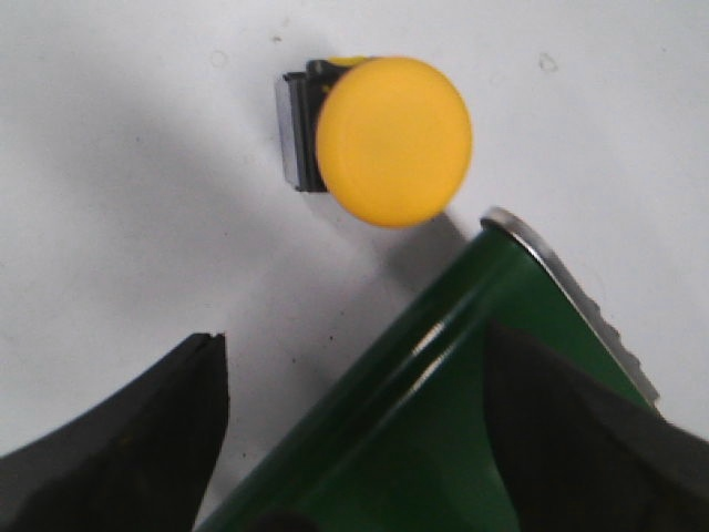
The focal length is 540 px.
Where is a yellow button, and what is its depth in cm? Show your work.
Location: (394, 132)
Edge pixels: (394, 58), (394, 226)
Size in the image = 226 - 58 = 168 px
Physical size ≈ 3.9 cm
Distance = focal length · physical size / size in the image = 540 · 3.9 / 168 = 12.5 cm
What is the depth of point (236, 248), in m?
0.196
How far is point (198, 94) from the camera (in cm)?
18.0
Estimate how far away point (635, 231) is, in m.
0.255
